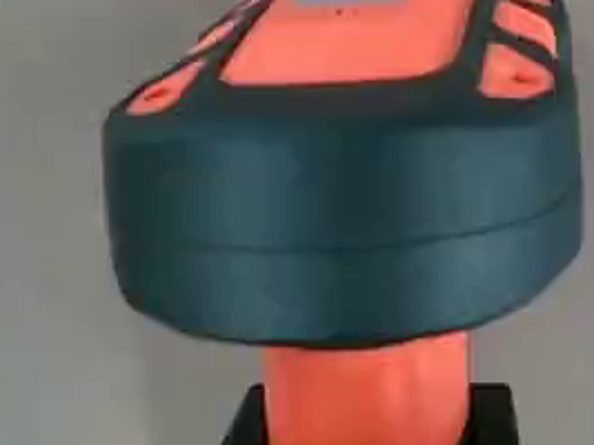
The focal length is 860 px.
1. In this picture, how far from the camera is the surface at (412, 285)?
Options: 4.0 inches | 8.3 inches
4.0 inches
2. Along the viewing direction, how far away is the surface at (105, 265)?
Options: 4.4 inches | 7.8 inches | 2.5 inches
7.8 inches
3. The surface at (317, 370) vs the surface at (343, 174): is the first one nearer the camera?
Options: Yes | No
No
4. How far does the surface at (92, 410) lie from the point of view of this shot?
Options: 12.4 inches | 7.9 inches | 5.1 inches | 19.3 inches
7.9 inches
